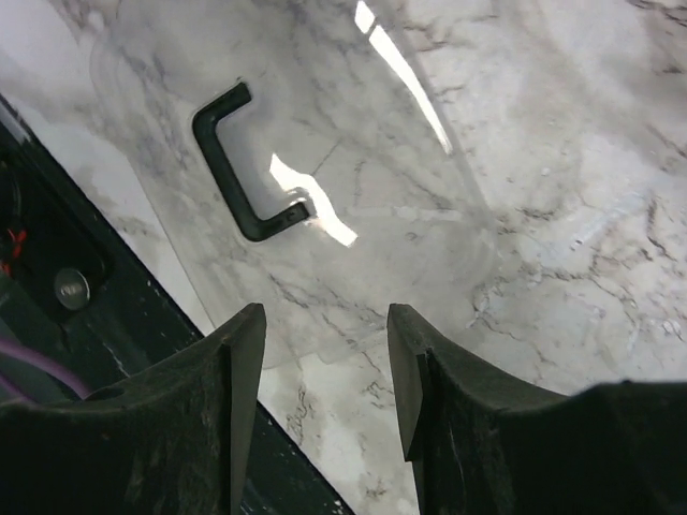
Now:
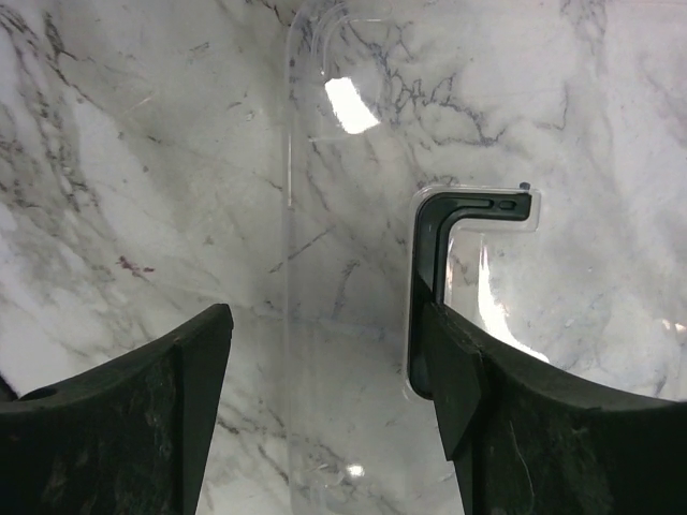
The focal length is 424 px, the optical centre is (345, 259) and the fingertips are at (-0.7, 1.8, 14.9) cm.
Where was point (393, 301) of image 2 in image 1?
[395, 182]
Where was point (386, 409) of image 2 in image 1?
[410, 271]
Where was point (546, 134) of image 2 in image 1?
[485, 25]
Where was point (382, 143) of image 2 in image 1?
[362, 69]
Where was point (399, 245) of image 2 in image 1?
[391, 139]
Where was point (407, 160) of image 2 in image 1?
[382, 76]
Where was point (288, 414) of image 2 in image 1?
[339, 287]
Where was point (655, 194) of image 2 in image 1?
[594, 43]
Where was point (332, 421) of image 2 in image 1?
[371, 287]
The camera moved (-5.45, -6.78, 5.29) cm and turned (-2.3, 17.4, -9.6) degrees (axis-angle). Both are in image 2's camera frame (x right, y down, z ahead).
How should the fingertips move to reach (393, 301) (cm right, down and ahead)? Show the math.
In image 1: (395, 182)
Lens distortion: small
With the camera's turn undone = (395, 182) rotated by (2.3, -17.4, 9.6) degrees = (279, 162)
Parallax in y = 162 - 301 = -139 px
Pixels from centre = 162 - 259 = -97 px
Depth = (focal length * move down - pixels from centre * move ahead) / parallax = (424 * (-6.78) - (-97) * 5.29) / (-139) = (-2874.72 - (-513.13)) / (-139) = -2361.59 / (-139) = 17.0 cm
Right of the camera = (x - centre x) * depth / focal length = (393 - 345) * 17.0 / 424 = 1.9 cm
Down from the camera = (y - centre y) * depth / focal length = (301 - 259) * 17.0 / 424 = 1.7 cm
From the fingertips = (right, down, depth) - fingertips = (1.9, 1.7, 17.0) - (-0.7, 1.8, 14.9) = (2.6, -0.1, 2.1) cm
Between the fingers? maybe
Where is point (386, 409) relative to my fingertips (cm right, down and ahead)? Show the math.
In image 1: (410, 271)
Lens distortion: small
With the camera's turn undone = (410, 271) rotated by (2.3, -17.4, 9.6) degrees = (279, 254)
Parallax in y = 254 - 409 = -155 px
Pixels from centre = 254 - 259 = -5 px
Depth = (focal length * move down - pixels from centre * move ahead) / parallax = (424 * (-6.78) - (-5) * 5.29) / (-155) = (-2874.72 - (-26.45)) / (-155) = -2848.27 / (-155) = 18.4 cm
Right of the camera = (x - centre x) * depth / focal length = (386 - 345) * 18.4 / 424 = 1.8 cm
Down from the camera = (y - centre y) * depth / focal length = (409 - 259) * 18.4 / 424 = 6.5 cm
From the fingertips = (right, down, depth) - fingertips = (1.8, 6.5, 18.4) - (-0.7, 1.8, 14.9) = (2.5, 4.7, 3.5) cm
Between the fingers? no
